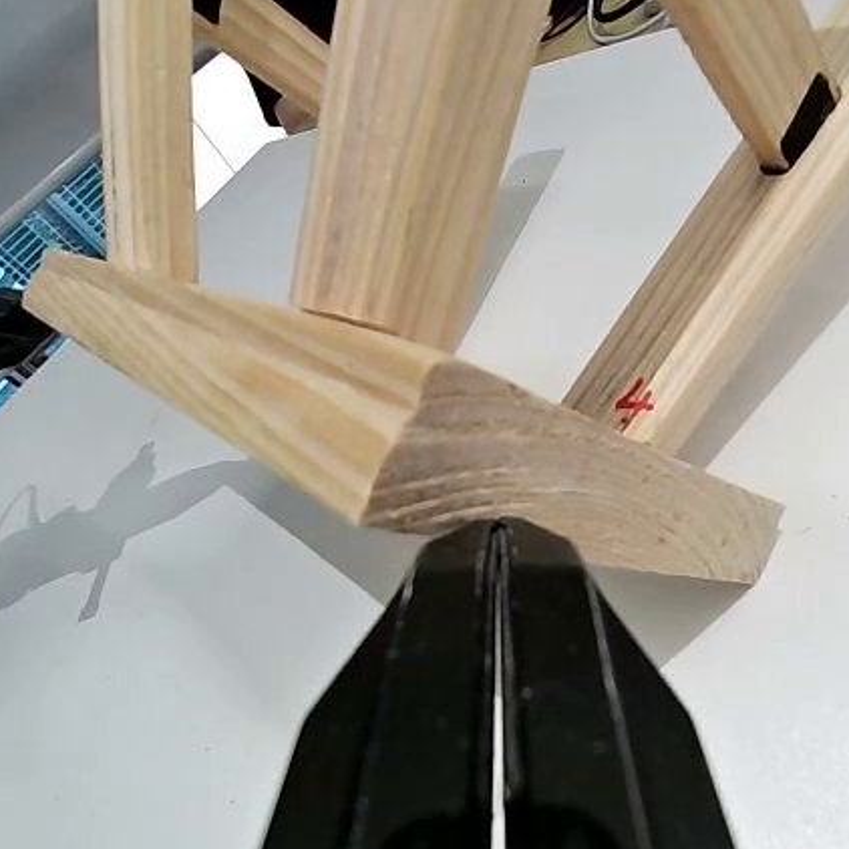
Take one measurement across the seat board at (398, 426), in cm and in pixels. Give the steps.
Actual size ≈ 2.9 cm
Edge pixels: (369, 526), (422, 345)
Apparent size = √((422 − 369)² + (526 − 345)²) = 189 px
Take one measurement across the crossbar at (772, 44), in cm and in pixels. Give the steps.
Actual size ≈ 3.1 cm
Edge pixels: (710, 83), (810, 22)
Apparent size = √((810 − 710)² + (83 − 22)²) = 117 px
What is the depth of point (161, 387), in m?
0.13
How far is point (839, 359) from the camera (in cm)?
20.9
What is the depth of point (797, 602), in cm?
17.1
